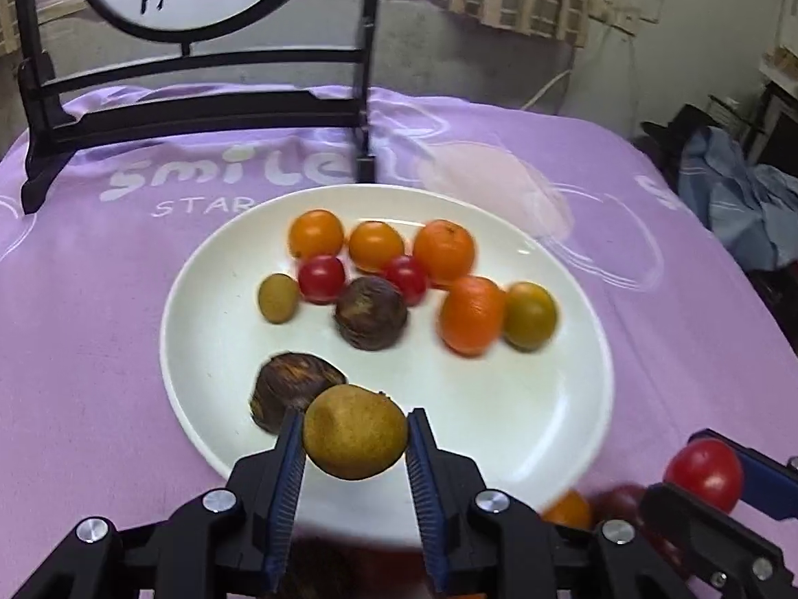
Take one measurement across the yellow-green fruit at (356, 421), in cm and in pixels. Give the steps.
Actual size: about 2.6 cm
Endpoints: (345, 480), (363, 388)
Size in the image = sqrt((363 - 345)^2 + (480 - 388)^2) = 94 px
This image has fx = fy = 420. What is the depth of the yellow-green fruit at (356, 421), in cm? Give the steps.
Distance from the camera = focal length * actual size / size in the image = 420 * 2.6 / 94 = 11.6 cm
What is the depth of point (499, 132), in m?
0.452
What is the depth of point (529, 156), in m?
0.423
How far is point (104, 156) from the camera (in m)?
0.387
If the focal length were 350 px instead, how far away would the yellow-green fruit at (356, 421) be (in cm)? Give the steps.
Distance from the camera = focal length * actual size / size in the image = 350 * 2.6 / 94 = 9.7 cm
